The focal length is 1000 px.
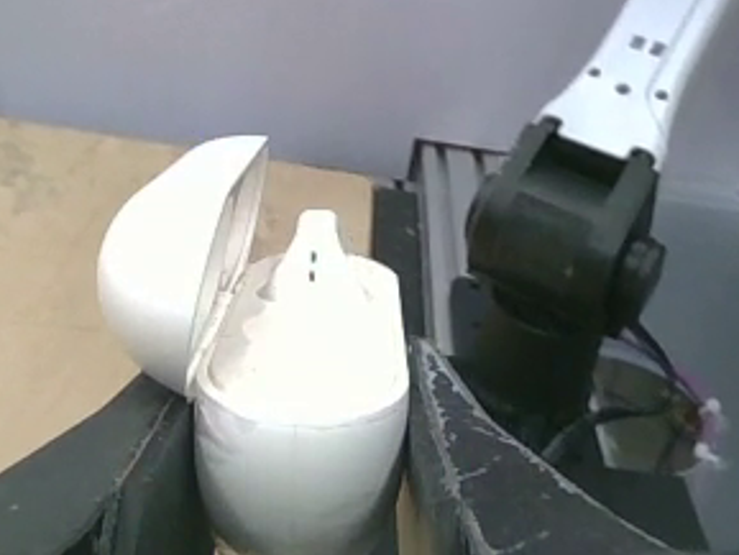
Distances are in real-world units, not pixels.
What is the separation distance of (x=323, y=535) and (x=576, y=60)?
0.67m

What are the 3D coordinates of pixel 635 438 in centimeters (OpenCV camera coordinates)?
(13.9, 8.3, 52.7)

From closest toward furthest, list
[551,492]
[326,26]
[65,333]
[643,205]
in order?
[551,492] → [643,205] → [65,333] → [326,26]

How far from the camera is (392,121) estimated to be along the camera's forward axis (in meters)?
0.77

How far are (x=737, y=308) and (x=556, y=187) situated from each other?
0.26 m

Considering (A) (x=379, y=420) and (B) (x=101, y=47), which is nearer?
(A) (x=379, y=420)

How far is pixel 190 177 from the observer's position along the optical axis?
0.12 metres

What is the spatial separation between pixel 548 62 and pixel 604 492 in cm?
36.2

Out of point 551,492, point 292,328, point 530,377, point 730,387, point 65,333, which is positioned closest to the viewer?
point 551,492

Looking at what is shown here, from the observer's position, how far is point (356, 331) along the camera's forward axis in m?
0.12

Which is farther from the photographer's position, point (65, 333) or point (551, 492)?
point (65, 333)

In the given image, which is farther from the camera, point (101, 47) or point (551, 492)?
point (101, 47)

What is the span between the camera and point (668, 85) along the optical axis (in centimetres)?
46.0

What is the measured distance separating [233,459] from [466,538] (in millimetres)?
36

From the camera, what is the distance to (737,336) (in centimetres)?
62.8

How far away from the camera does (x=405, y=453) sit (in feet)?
0.38

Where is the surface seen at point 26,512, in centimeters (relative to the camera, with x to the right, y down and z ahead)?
(-2.8, 1.9, 8.4)

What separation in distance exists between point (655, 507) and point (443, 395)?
15.86 inches

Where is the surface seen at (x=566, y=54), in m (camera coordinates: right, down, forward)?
(0.147, -0.166, 0.735)

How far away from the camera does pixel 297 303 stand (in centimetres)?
12.7

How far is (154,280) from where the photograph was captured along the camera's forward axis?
4.30 inches

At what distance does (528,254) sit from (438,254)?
21.3 cm

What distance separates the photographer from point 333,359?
0.381 ft
